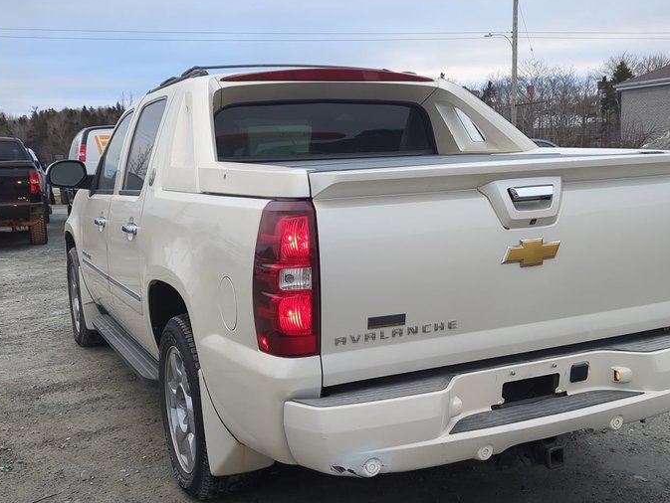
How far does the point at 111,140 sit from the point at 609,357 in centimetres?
384

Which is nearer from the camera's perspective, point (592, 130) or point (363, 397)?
point (363, 397)

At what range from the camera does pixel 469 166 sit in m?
2.87

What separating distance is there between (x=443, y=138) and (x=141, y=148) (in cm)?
174

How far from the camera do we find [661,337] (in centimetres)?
332

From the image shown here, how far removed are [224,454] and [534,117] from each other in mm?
44933

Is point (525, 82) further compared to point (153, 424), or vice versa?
point (525, 82)

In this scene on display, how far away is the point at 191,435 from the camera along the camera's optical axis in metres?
3.65

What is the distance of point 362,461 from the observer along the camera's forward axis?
2.68 metres

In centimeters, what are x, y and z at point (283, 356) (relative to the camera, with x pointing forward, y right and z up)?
(272, -18, -36)

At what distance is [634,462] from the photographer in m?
3.96

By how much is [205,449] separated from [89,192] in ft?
9.54

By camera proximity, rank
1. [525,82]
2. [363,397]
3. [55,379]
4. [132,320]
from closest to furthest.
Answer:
[363,397], [132,320], [55,379], [525,82]

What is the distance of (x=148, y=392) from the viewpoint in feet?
17.8

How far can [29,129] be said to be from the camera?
62.0 metres

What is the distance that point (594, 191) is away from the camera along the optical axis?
122 inches

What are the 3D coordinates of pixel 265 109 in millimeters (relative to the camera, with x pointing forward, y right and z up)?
(4266, -364, 747)

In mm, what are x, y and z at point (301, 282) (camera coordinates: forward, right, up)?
(2683, -112, -106)

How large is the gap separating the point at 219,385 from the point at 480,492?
142 cm

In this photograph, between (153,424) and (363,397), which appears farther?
(153,424)

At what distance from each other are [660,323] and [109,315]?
152 inches

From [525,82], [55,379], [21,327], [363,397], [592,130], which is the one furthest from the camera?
[525,82]

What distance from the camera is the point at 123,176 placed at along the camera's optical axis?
16.0 feet
